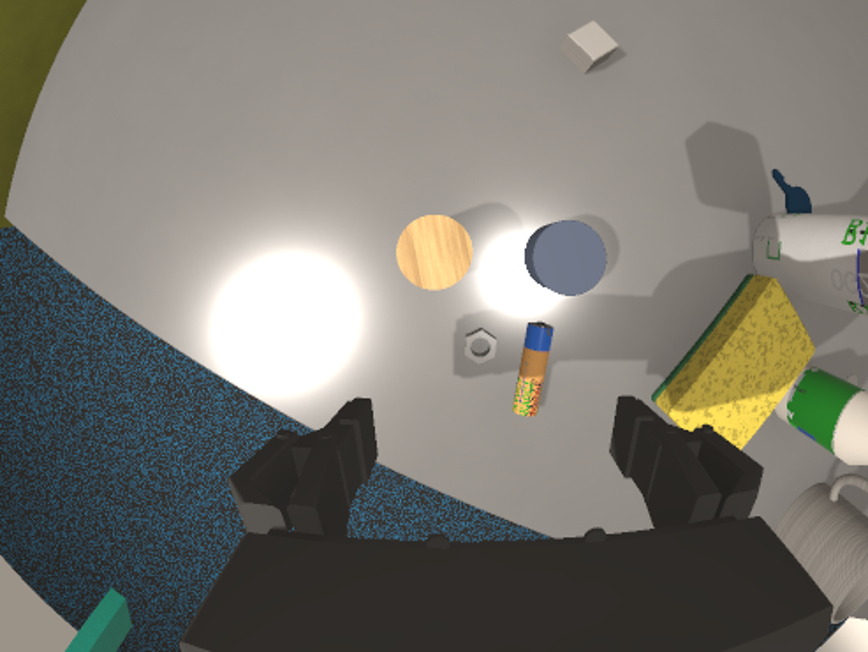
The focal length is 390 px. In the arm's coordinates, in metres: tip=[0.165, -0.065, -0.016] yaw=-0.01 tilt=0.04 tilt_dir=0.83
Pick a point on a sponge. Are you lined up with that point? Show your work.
Sponge: at (738, 363)
Going straight down, the gripper lands at: (485, 371)
Error right in the image ~ 0.147 m
Error up in the image ~ 0.013 m
Image right, in the arm's axes = (cos(yaw), sin(yaw)) = (cos(-0.01), sin(-0.01)) = (1.000, -0.010)
Image up, in the arm's axes = (-sin(yaw), cos(yaw)) = (0.010, 1.000)
Move = error right * image right + error up * image up = 0.147 * (1.000, -0.010) + 0.013 * (0.010, 1.000) = (0.147, 0.012) m
Goal = tip + move = (0.165, -0.065) + (0.147, 0.012) = (0.312, -0.053) m
Distance to move = sqrt(0.147**2 + 0.012**2) = 0.147 m
Lined up (within 0.02 m)? 0.147 >= 0.02, so no
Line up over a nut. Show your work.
Nut: at (485, 355)
Going straight down, the gripper lands at: (485, 371)
Error right in the image ~ 0.000 m
Error up in the image ~ 0.012 m
Image right, in the arm's axes = (cos(yaw), sin(yaw)) = (cos(-0.01), sin(-0.01)) = (1.000, -0.010)
Image up, in the arm's axes = (-sin(yaw), cos(yaw)) = (0.010, 1.000)
Move = error right * image right + error up * image up = 0.000 * (1.000, -0.010) + 0.012 * (0.010, 1.000) = (0.000, 0.012) m
Goal = tip + move = (0.165, -0.065) + (0.000, 0.012) = (0.165, -0.053) m
Distance to move = sqrt(0.000**2 + 0.012**2) = 0.012 m
Already lined up (within 0.02 m)? 0.012 < 0.02, so yes
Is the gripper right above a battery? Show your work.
Battery: at (532, 369)
Going straight down, the gripper lands at: (485, 371)
Error right in the image ~ 0.024 m
Error up in the image ~ 0.006 m
Image right, in the arm's axes = (cos(yaw), sin(yaw)) = (cos(-0.01), sin(-0.01)) = (1.000, -0.010)
Image up, in the arm's axes = (-sin(yaw), cos(yaw)) = (0.010, 1.000)
Move = error right * image right + error up * image up = 0.024 * (1.000, -0.010) + 0.006 * (0.010, 1.000) = (0.024, 0.006) m
Goal = tip + move = (0.165, -0.065) + (0.024, 0.006) = (0.189, -0.059) m
Distance to move = sqrt(0.024**2 + 0.006**2) = 0.025 m
Lined up (within 0.02 m)? 0.025 >= 0.02, so no
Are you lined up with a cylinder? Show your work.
Cylinder: at (434, 252)
Going straight down, the gripper lands at: (485, 371)
Error right in the image ~ -0.024 m
Error up in the image ~ 0.066 m
Image right, in the arm's axes = (cos(yaw), sin(yaw)) = (cos(-0.01), sin(-0.01)) = (1.000, -0.010)
Image up, in the arm's axes = (-sin(yaw), cos(yaw)) = (0.010, 1.000)
Move = error right * image right + error up * image up = -0.024 * (1.000, -0.010) + 0.066 * (0.010, 1.000) = (-0.023, 0.066) m
Goal = tip + move = (0.165, -0.065) + (-0.023, 0.066) = (0.142, 0.001) m
Distance to move = sqrt((-0.023)**2 + 0.066**2) = 0.070 m
Lined up (within 0.02 m)? 0.070 >= 0.02, so no
